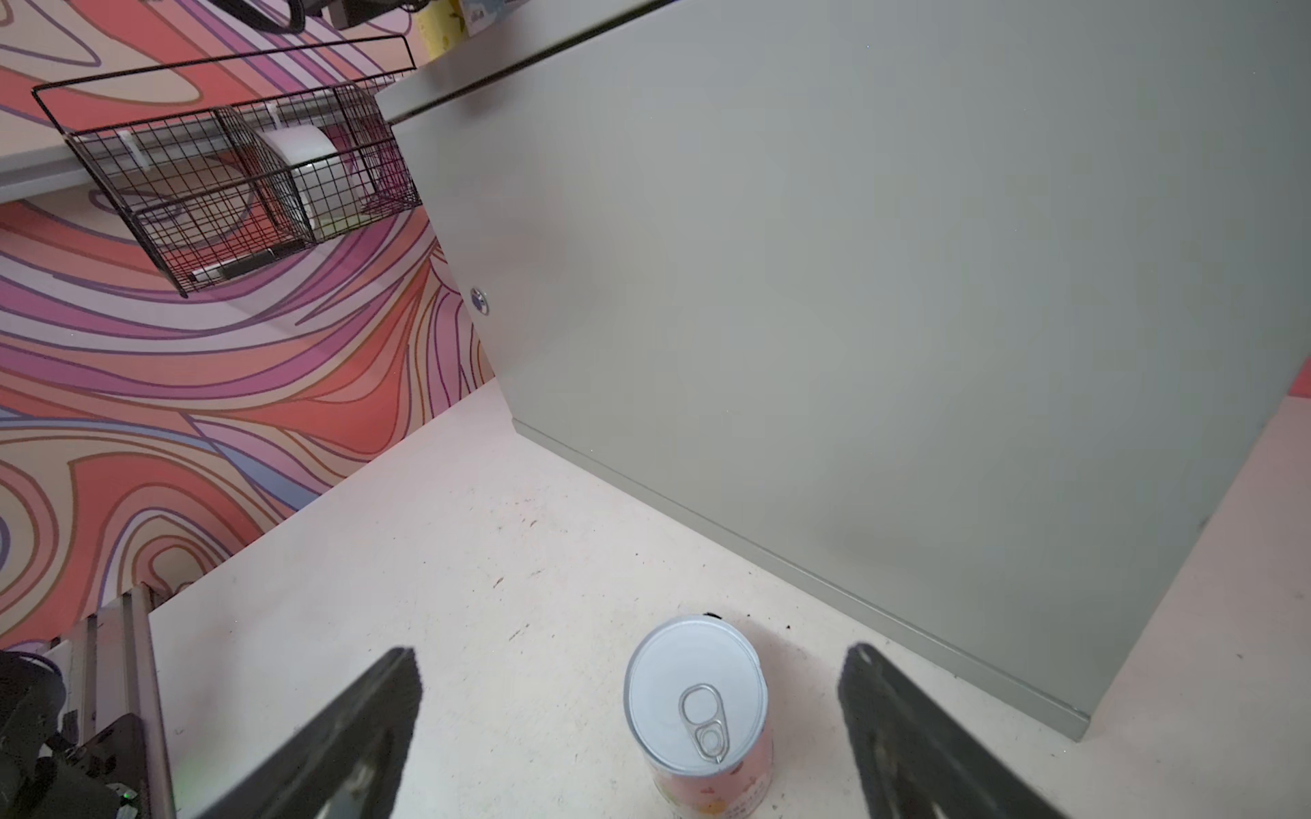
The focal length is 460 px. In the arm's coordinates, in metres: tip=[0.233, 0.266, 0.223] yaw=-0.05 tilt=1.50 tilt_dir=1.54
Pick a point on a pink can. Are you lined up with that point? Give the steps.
Pink can: at (698, 710)
Going straight down, the gripper lands: below the image
Error right in the image ≈ 0.004 m
Error up in the image ≈ 0.068 m
Image right, in the arm's axes = (cos(yaw), sin(yaw)) = (cos(-0.05), sin(-0.05)) = (0.999, -0.050)
Image up, in the arm's axes = (-sin(yaw), cos(yaw)) = (0.050, 0.999)
Move = error right · image right + error up · image up = 0.004 · (0.999, -0.050) + 0.068 · (0.050, 0.999) = (0.007, 0.068) m
New position = tip + move = (0.233, 0.266) + (0.007, 0.068) = (0.240, 0.334) m
Length of the move = √(0.007² + 0.068²) = 0.068 m
Lined up (within 0.02 m)? 0.068 ≥ 0.02, so no
